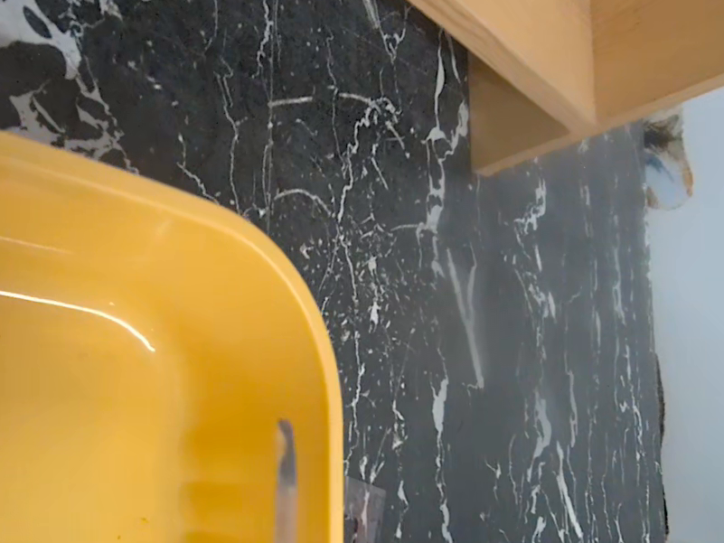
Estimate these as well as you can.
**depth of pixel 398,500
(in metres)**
About 0.288 metres

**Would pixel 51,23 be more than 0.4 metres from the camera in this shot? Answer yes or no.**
No

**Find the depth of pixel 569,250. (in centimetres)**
About 48.9 centimetres

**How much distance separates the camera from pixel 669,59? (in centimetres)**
About 30.9 centimetres

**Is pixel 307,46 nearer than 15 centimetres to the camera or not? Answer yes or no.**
No

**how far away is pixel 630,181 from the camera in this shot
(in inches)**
About 24.5 inches

